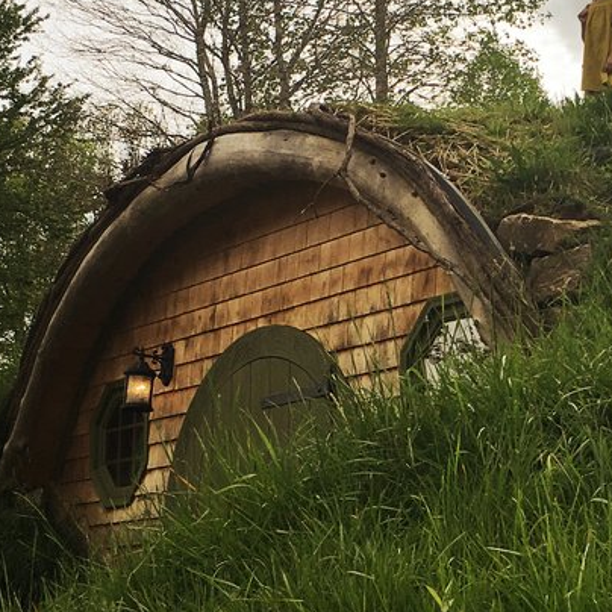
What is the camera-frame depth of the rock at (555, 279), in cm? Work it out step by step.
Opposite edges: (527, 286), (592, 264)
True span parallel to the image plane ≈ 25.6 cm
Span in the image = sqrt((592 - 527)^2 + (286 - 264)^2) = 69 px
Focal length ≈ 1260 px
Distance = focal length * true span / span in the image = 1260 * 25.6 / 69 = 467.5 cm
